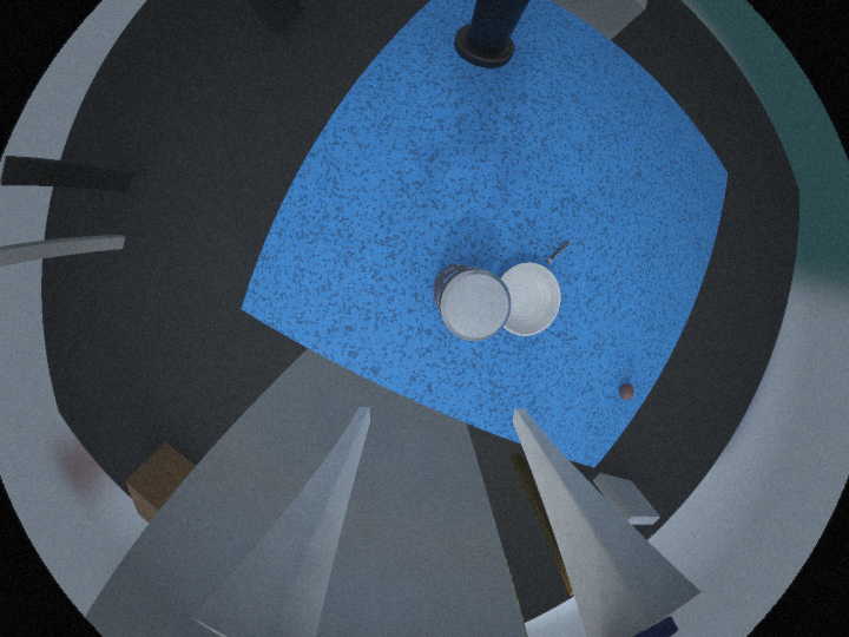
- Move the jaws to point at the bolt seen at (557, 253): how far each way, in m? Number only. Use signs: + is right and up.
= (0.170, 0.088)
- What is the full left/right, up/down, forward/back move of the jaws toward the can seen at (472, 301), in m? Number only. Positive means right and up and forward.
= (0.031, 0.039, 0.119)
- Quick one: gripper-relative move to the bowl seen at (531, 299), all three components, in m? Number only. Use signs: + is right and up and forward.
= (0.135, 0.023, 0.242)
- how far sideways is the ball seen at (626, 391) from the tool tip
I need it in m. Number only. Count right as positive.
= 0.340
